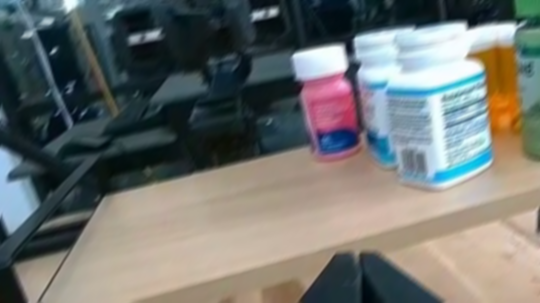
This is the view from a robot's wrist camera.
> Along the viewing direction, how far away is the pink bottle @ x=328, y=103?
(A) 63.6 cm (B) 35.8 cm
B
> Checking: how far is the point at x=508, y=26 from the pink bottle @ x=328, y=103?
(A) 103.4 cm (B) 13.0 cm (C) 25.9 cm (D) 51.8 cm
B
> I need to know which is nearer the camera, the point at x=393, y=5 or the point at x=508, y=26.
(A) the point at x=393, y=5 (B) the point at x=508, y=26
B
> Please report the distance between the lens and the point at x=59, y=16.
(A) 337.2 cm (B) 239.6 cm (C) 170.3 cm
A
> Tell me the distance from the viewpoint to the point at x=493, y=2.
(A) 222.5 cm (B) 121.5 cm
A
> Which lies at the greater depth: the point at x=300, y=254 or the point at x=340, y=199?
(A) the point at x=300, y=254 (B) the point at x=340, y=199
B
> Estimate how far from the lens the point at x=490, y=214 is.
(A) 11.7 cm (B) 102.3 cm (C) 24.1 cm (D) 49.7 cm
C
